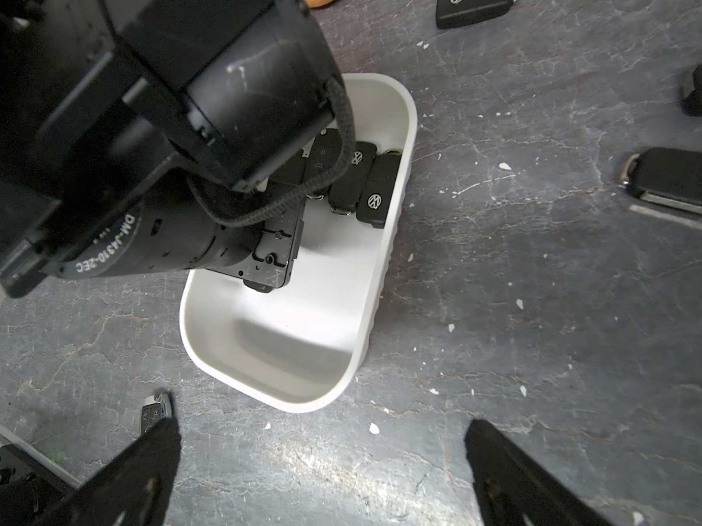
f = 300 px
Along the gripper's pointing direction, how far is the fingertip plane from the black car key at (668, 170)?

The axial distance from the jaws to the black car key at (668, 170) is 0.137 m.

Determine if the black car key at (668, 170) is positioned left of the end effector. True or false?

false

